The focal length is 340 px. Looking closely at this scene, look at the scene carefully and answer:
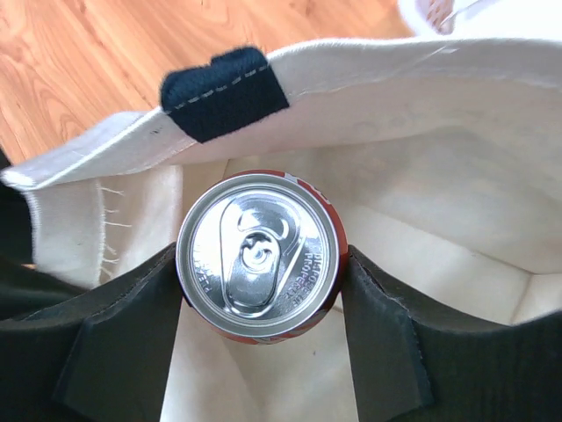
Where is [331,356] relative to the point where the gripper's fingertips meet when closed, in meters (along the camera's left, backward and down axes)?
(-0.054, -0.156, 0.113)

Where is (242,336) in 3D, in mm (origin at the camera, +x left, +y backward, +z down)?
(12, -117, 44)

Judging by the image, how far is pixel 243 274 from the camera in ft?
0.39

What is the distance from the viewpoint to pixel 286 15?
15.30 inches

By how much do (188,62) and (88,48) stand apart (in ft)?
0.40

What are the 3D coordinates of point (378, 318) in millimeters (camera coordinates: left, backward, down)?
(-26, -88, 28)

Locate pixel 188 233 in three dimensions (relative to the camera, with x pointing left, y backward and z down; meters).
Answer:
(0.033, -0.124, 0.009)

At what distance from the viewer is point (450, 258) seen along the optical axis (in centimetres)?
31.5

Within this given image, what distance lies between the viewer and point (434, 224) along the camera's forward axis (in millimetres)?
302

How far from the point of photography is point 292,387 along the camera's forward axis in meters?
0.30

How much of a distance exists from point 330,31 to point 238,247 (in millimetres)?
343

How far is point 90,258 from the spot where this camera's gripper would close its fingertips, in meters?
0.09

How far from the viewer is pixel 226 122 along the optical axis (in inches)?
4.32

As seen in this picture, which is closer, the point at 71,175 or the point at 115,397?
the point at 115,397

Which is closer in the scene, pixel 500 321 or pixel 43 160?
pixel 43 160

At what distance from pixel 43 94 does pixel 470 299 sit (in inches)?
19.30

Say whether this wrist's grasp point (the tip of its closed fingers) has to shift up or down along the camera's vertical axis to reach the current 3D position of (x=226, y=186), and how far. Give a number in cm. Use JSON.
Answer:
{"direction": "up", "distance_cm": 2.8}

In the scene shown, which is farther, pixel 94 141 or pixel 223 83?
pixel 94 141

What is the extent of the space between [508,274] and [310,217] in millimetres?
275

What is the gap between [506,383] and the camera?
4.4 centimetres

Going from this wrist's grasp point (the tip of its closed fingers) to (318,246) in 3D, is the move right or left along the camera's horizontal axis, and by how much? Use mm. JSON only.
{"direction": "right", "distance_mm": 21}

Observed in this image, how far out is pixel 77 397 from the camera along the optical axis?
2.72 inches

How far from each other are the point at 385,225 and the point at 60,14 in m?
0.45

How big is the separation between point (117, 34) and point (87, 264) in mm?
334

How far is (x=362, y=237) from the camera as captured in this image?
32.3 centimetres

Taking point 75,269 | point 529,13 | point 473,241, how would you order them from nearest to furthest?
point 75,269, point 529,13, point 473,241

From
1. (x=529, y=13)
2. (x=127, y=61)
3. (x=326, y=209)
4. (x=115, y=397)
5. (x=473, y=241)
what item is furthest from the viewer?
(x=127, y=61)
